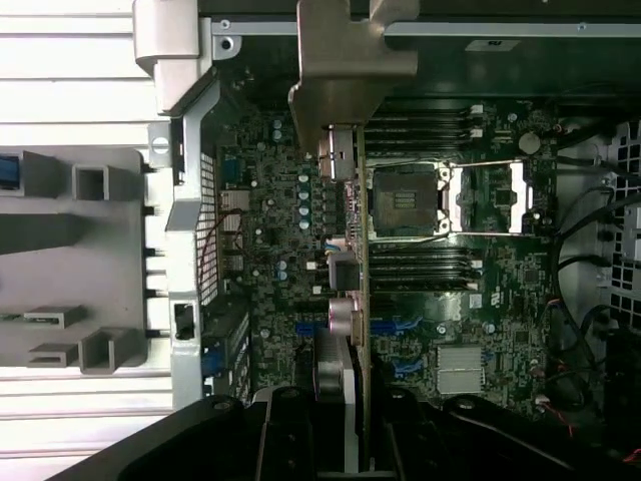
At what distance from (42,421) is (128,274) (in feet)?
0.569

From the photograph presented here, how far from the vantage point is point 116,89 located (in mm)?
362

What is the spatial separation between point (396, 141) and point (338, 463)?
0.293 m

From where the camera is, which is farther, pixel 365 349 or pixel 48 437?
pixel 48 437

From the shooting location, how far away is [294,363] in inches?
14.47

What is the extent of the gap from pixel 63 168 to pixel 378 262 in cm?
30.2

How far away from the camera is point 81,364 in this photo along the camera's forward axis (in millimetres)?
335

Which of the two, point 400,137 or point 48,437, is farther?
point 48,437

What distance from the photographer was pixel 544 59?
25.7cm

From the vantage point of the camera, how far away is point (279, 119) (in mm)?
349

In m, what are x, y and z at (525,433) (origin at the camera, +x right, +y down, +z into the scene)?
(0.046, 0.042, 0.087)

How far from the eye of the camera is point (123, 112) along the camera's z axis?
363 millimetres

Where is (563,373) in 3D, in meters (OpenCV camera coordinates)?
(0.228, 0.120, 0.365)

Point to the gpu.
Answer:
[345,274]

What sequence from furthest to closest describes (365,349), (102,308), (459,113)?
(102,308), (459,113), (365,349)

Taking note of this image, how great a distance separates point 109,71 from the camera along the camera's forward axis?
14.18 inches

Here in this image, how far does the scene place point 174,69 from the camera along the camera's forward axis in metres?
0.203

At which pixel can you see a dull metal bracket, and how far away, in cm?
[345, 61], 8.6 cm

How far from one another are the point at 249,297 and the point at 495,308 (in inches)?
9.04
